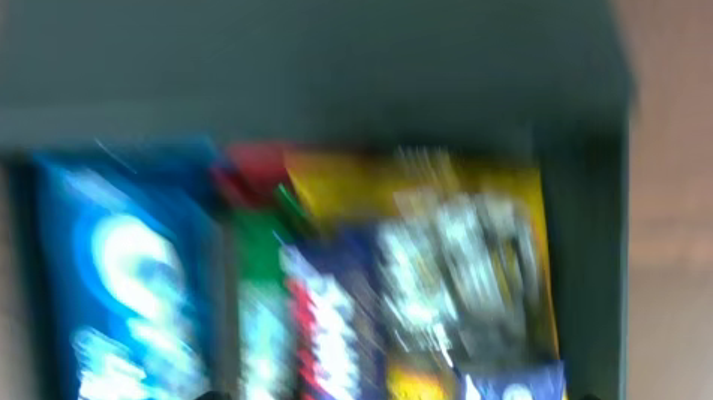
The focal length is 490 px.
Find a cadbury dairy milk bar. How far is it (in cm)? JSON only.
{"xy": [330, 268], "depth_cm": 16.3}
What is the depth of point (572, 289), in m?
0.19
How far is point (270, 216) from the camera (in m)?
0.17
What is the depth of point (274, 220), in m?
0.17
